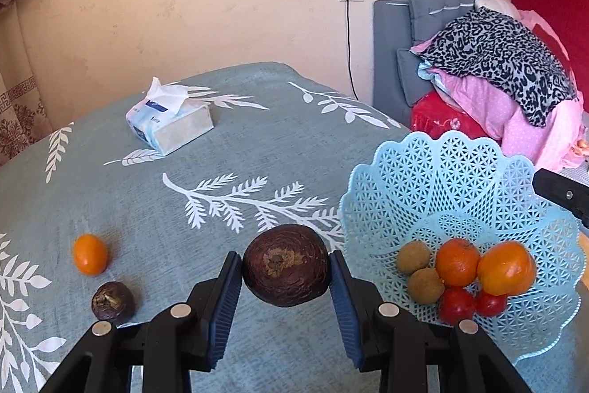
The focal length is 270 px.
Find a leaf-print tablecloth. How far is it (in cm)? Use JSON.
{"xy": [154, 215], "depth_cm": 26.9}
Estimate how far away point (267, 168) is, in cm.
31.7
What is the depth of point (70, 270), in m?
0.21
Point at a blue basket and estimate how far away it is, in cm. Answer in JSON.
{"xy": [443, 180], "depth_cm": 24.0}
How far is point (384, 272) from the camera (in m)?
0.19
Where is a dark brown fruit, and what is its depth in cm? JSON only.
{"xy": [286, 271], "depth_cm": 11.3}
